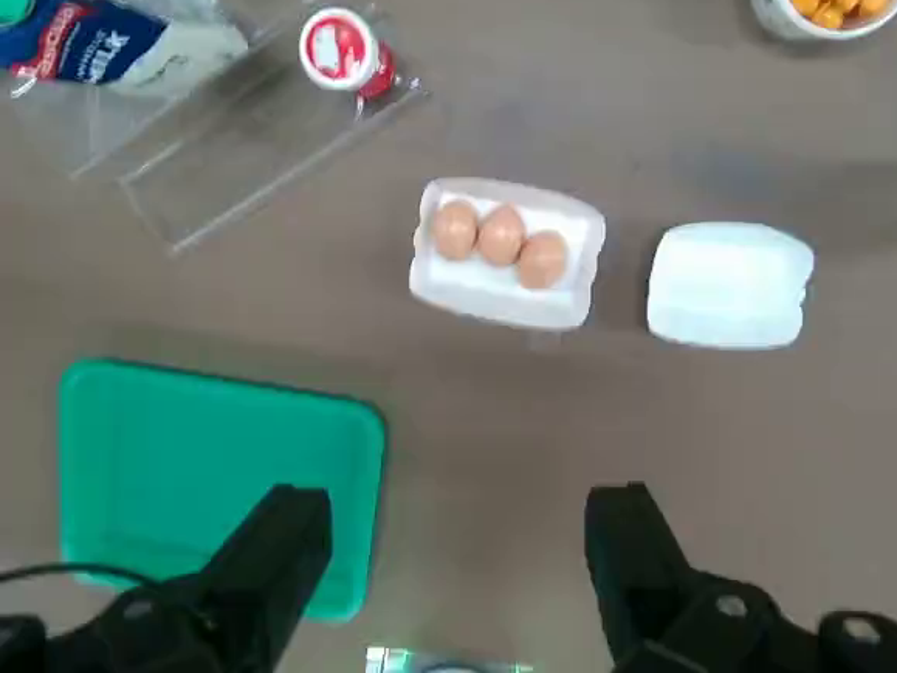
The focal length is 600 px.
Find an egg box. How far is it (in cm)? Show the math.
Pixel: (476, 289)
Opposite edges: (414, 234), (596, 271)
Apparent span = sqrt((596 - 414)^2 + (271 - 234)^2) = 186 px
Physical span: about 17.6 cm
Distance from the camera = focal length * physical span / apparent span = 600 * 17.6 / 186 = 56.8 cm
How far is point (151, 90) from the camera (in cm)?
43.0
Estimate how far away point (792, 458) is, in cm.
63.4
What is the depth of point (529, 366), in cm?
61.6
